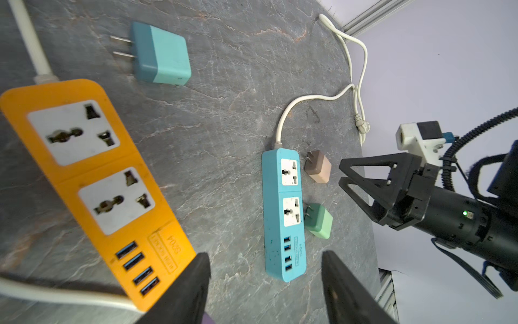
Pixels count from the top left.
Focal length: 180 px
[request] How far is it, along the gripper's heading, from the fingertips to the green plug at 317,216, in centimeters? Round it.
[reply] Roughly 16 cm.
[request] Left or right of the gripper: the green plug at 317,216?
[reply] Right, no doubt.
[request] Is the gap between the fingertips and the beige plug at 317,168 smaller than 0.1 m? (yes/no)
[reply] no
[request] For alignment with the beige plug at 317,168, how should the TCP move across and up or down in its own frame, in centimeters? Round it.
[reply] Go 10 cm to the right and 6 cm down.
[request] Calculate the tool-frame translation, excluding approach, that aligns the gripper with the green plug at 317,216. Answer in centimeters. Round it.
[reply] To center the green plug at 317,216 on the tool axis, the gripper moves 9 cm to the right and 12 cm down.
